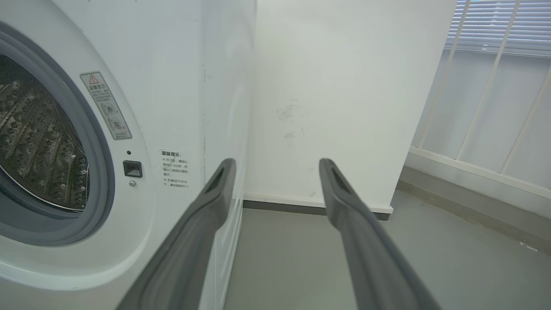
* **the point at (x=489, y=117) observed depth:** 116 centimeters
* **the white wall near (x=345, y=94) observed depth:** 84 centimeters
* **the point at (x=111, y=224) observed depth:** 32 centimeters
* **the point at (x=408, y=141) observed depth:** 89 centimeters
